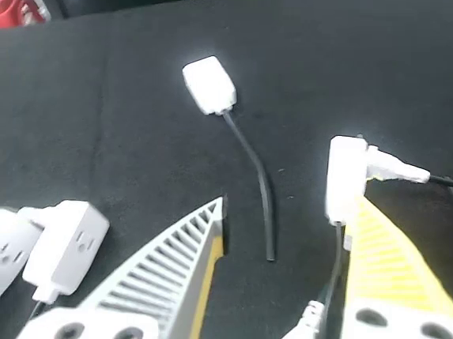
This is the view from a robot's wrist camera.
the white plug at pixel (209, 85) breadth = 0.03 metres
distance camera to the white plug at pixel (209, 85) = 0.30 metres
